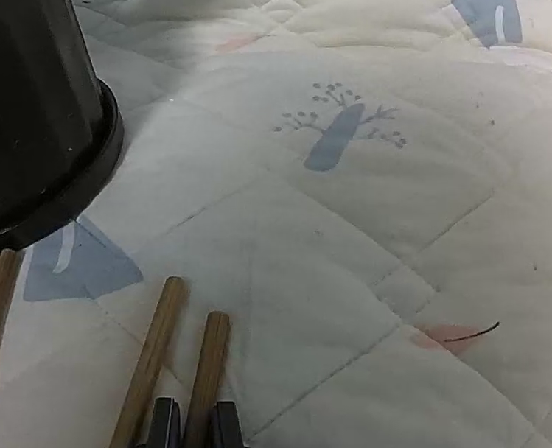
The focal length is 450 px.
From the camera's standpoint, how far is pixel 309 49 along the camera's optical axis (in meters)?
0.228

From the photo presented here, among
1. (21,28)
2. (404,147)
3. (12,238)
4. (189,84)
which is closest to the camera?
(21,28)

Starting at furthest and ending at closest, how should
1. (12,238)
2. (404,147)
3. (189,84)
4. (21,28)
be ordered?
1. (189,84)
2. (404,147)
3. (12,238)
4. (21,28)

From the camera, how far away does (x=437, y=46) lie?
0.229 m

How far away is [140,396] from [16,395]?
0.044m

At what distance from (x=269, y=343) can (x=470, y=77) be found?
0.178 m

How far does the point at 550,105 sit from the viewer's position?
20.8 cm

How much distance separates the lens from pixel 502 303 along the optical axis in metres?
0.143

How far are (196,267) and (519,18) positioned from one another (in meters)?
0.239

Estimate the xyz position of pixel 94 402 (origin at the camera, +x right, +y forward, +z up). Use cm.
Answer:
(-5.4, 12.0, -5.3)

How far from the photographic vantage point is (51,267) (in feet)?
0.488

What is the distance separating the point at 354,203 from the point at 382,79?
82 mm

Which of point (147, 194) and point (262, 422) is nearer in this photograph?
point (262, 422)

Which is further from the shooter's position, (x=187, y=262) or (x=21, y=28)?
(x=187, y=262)

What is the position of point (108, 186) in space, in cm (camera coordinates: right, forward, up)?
(-6.6, 17.2, 1.6)

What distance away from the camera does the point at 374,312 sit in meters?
0.141

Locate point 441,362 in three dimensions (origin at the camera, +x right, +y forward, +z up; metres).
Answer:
(0.053, 0.131, -0.041)

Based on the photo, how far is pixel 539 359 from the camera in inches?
5.15

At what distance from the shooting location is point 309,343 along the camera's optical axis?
134 millimetres

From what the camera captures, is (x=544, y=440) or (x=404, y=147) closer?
(x=544, y=440)

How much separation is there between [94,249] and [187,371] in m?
0.059

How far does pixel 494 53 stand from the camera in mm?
230
